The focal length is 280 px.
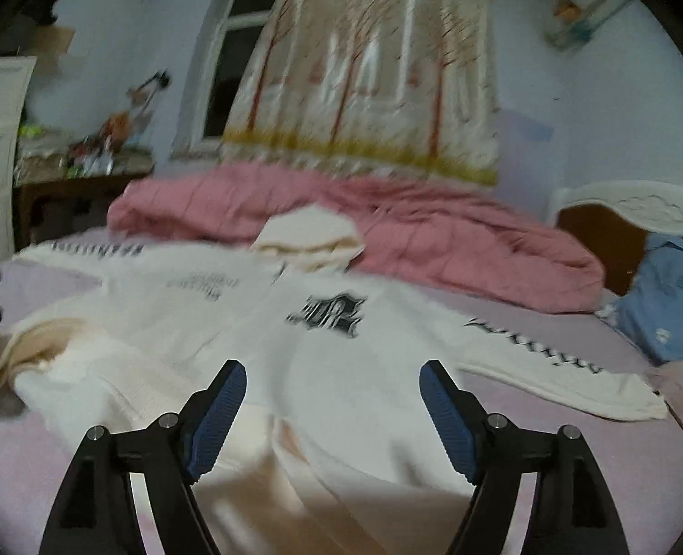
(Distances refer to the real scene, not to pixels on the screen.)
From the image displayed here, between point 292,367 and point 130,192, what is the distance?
2.610 feet

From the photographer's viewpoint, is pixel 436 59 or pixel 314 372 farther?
pixel 436 59

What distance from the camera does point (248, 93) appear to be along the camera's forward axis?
1106mm

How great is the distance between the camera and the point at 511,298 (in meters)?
0.581

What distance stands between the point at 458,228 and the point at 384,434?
599 millimetres

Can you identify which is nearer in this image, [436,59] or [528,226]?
[528,226]

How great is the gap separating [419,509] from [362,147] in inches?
49.39

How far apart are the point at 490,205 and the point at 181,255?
0.901 meters

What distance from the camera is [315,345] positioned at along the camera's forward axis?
0.336m

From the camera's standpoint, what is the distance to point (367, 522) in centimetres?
12.3

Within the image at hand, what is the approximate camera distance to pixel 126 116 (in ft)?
3.855

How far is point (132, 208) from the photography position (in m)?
0.637

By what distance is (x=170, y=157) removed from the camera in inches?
52.88

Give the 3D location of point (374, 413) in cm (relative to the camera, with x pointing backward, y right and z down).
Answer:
(-23.0, 3.0, 12.1)

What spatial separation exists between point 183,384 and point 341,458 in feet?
0.483

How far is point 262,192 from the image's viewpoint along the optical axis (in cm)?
74.8

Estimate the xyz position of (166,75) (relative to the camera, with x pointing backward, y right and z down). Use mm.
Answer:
(-1143, -1073, -1281)

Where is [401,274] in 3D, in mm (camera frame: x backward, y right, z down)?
(-645, 140, -8)

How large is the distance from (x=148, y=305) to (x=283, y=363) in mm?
236

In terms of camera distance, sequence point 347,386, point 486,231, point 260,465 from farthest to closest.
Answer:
point 486,231 → point 347,386 → point 260,465

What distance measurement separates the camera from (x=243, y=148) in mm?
1194

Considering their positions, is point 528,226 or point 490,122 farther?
point 490,122

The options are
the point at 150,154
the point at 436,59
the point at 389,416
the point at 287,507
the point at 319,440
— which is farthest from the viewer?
the point at 150,154
